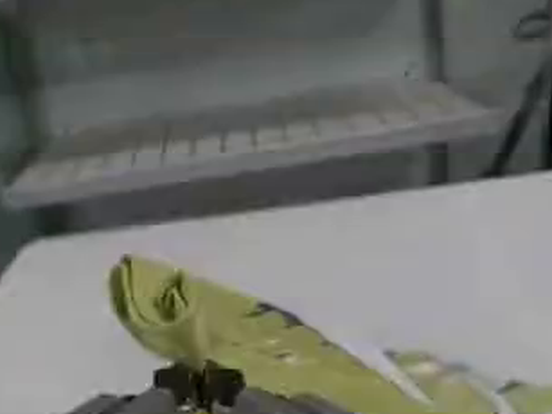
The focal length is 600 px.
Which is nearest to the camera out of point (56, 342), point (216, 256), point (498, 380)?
point (498, 380)

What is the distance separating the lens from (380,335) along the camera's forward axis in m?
0.408

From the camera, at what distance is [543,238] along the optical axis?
1.697 ft

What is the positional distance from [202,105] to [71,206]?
40.1 cm

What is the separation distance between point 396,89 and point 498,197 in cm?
77.1

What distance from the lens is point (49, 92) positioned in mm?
1329

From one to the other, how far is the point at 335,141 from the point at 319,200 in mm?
408

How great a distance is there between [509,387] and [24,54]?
4.119ft

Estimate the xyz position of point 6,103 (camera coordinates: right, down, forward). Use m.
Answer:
(-0.566, -0.220, 1.177)

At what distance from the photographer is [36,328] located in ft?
1.475

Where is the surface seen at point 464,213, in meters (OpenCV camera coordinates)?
(0.166, 0.007, 0.581)

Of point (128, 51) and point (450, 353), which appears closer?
point (450, 353)

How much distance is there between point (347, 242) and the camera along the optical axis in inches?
21.56

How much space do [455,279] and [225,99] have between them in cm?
100.7

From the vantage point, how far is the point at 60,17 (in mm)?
1282

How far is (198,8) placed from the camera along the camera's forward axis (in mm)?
1321

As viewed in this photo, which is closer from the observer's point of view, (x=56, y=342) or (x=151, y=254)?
(x=56, y=342)

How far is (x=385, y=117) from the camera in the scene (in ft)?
3.814

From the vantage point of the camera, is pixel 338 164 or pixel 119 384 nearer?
pixel 119 384

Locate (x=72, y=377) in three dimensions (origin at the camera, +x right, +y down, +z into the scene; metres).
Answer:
(-0.140, 0.117, 0.388)

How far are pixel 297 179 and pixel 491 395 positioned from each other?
112.9 centimetres

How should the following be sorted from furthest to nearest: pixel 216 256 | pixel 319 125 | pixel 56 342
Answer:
pixel 319 125 → pixel 216 256 → pixel 56 342

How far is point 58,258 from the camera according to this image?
1.884 feet
